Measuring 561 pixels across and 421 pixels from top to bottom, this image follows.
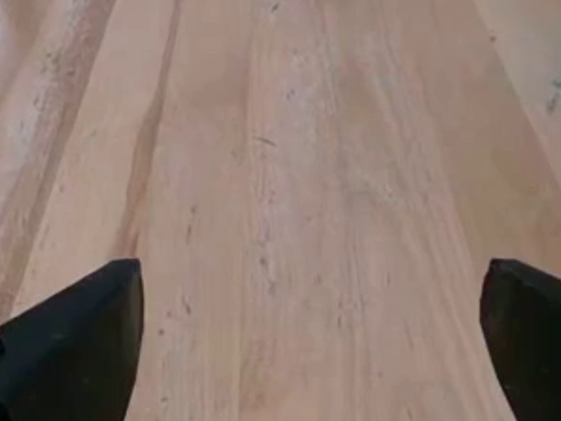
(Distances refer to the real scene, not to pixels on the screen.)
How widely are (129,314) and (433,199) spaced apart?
0.655 ft

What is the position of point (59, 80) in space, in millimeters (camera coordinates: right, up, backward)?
(-129, 76, -346)

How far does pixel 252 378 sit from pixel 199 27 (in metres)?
0.239

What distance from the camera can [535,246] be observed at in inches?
9.94

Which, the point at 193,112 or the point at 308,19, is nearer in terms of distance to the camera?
the point at 193,112

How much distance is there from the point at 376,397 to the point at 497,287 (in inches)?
4.80

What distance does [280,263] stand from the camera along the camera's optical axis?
252 mm

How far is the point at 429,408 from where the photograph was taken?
0.209 meters

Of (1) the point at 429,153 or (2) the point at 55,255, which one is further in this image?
(1) the point at 429,153

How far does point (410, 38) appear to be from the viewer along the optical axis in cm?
35.7

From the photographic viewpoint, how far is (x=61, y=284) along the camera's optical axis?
0.816 feet

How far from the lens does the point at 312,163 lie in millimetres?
291

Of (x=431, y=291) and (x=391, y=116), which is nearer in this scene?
(x=431, y=291)

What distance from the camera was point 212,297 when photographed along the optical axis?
242 mm

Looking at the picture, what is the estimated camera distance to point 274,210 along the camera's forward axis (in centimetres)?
27.1

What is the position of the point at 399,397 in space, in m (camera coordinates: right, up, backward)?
(0.040, -0.063, -0.212)

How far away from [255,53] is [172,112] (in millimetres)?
67

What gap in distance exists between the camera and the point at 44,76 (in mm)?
349

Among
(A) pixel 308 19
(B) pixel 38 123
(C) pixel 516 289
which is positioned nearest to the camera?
(C) pixel 516 289

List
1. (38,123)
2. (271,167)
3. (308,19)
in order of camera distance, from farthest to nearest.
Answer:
(308,19) > (38,123) > (271,167)

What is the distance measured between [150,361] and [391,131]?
0.160 meters

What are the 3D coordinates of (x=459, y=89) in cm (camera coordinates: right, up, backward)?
(9.4, 6.4, -32.2)

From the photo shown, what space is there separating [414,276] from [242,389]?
0.081 meters
